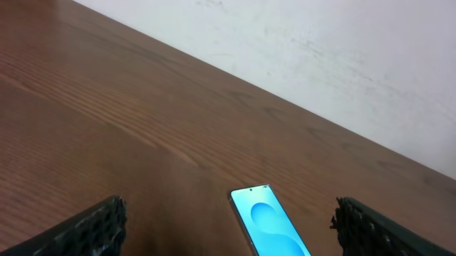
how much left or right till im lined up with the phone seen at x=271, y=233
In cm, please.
Right 5.0 cm.

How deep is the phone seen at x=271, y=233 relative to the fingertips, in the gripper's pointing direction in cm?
12.0 cm.

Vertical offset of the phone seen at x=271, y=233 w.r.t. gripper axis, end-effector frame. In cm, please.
Down 16.0 cm.

